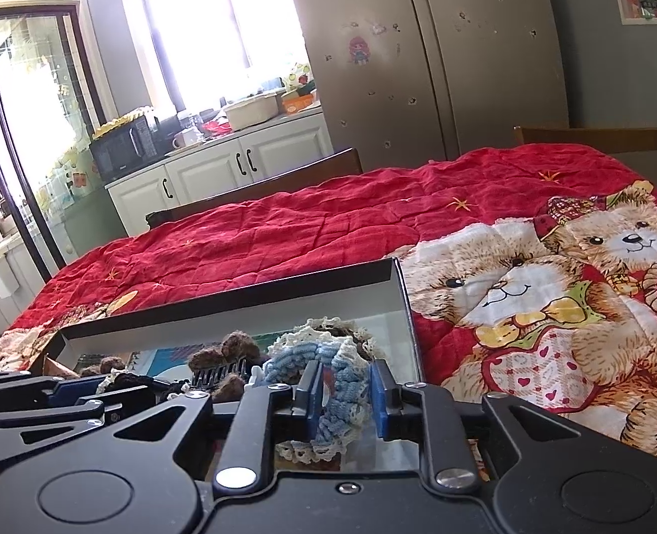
Is pixel 327,264 nearer than 60 cm to the camera or not?
Yes.

Is pixel 364,85 nearer than 300 cm to the camera or not?
Yes.

Is pixel 96,194 nearer than 450 cm to the camera or not?
Yes.

Is pixel 336,363 nearer than 7 cm to the camera or not?
No.

Is pixel 106,50 nearer than 100 cm to the camera or not?
No.

Is pixel 259,336 nearer than 12 cm to the camera or not?
No.

How far off is pixel 160,320 from whoever took this picture in centimeters? Leave out the unit.
27.1

